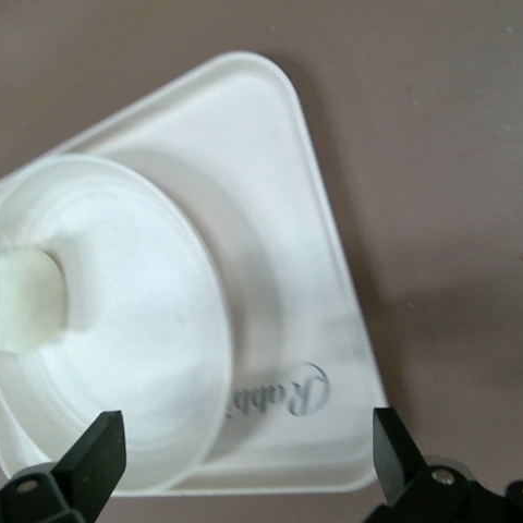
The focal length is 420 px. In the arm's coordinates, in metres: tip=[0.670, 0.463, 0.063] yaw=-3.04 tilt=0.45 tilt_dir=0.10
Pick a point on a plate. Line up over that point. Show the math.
Plate: pixel (142, 349)
Spot straight below the gripper: (303, 368)
Offset right in the picture ~ -0.104 m
Offset up in the picture ~ -0.003 m
Picture right, in the arm's axes = (cos(yaw), sin(yaw)) = (cos(-3.04), sin(-3.04)) = (-0.995, -0.101)
Picture up, in the arm's axes = (-sin(yaw), cos(yaw)) = (0.101, -0.995)
Move = offset right * picture right + offset up * picture up = -0.104 * (-0.995, -0.101) + (-0.003) * (0.101, -0.995) = (0.103, 0.013) m
New position = tip + move = (0.670, 0.463) + (0.103, 0.013) = (0.773, 0.476) m
Distance to move = sqrt(0.103**2 + 0.013**2) = 0.104 m
Lined up to begin with (within 0.02 m)? 0.104 >= 0.02, so no
